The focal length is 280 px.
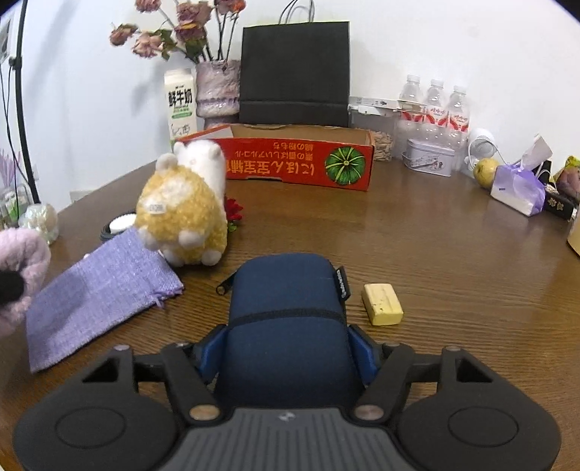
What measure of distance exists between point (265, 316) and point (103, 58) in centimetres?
113.7

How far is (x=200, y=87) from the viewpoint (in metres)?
0.597

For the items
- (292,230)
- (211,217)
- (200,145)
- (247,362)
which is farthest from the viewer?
(292,230)

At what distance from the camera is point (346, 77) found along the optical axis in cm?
52.1

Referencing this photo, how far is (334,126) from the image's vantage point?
1.897 feet

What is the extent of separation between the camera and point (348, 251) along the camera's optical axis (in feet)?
0.839

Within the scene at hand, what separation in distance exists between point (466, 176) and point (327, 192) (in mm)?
425

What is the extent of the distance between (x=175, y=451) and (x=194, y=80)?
73.4 cm

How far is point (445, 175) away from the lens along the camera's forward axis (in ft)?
1.794

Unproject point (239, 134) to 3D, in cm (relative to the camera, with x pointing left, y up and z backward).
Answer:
(11.8, 24.3, -63.3)

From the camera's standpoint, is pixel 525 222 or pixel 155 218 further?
pixel 525 222

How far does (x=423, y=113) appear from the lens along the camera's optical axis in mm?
567

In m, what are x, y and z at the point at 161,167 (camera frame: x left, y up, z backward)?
(0.081, 0.045, -0.160)

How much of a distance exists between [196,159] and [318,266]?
14.5 cm

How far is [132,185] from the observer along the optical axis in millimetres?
464

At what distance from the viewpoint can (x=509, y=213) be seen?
15.15 inches

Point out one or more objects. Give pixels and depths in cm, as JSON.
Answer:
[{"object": "open red cardboard box", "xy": [299, 162], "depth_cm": 40.8}, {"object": "small yellow block", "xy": [383, 303], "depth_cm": 17.5}, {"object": "purple woven pouch", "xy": [99, 290], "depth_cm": 18.2}, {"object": "navy zip case", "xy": [287, 294], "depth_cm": 14.1}]

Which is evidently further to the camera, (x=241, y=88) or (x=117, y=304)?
(x=241, y=88)
